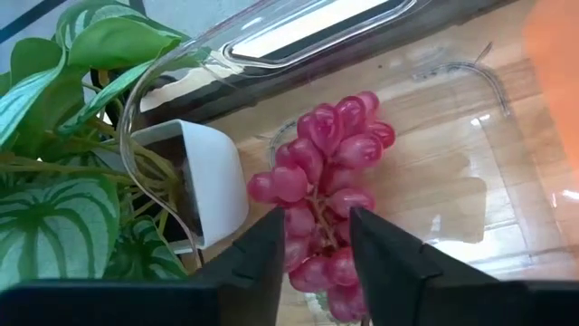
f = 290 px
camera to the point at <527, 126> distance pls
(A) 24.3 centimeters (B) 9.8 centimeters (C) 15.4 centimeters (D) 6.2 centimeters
(C) 15.4 centimeters
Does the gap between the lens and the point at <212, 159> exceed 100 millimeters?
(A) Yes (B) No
(A) Yes
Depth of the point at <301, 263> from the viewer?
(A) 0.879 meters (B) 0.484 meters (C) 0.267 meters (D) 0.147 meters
(D) 0.147 meters
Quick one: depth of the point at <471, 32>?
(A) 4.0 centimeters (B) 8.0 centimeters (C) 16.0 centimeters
(C) 16.0 centimeters
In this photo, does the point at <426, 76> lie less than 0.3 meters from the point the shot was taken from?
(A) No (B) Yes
(B) Yes
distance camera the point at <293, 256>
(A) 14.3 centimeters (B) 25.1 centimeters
(A) 14.3 centimeters
